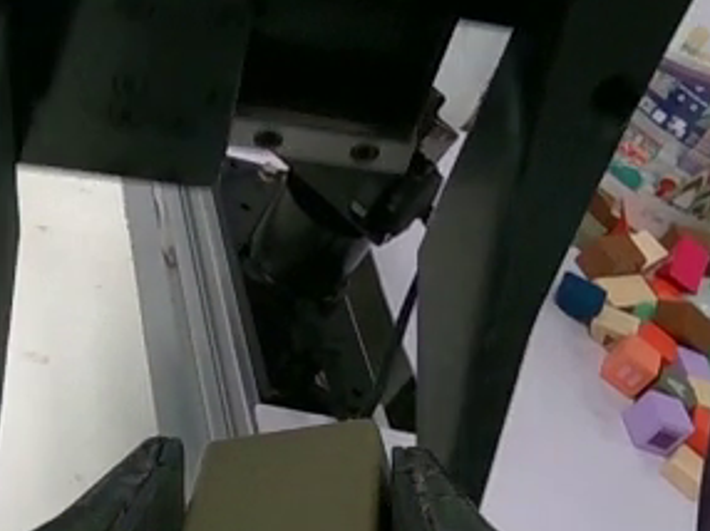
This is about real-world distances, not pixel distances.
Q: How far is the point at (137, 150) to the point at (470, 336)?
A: 7.8 cm or so.
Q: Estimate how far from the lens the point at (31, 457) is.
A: Approximately 40.5 cm.
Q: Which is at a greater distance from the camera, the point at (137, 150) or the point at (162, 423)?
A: The point at (162, 423) is farther.
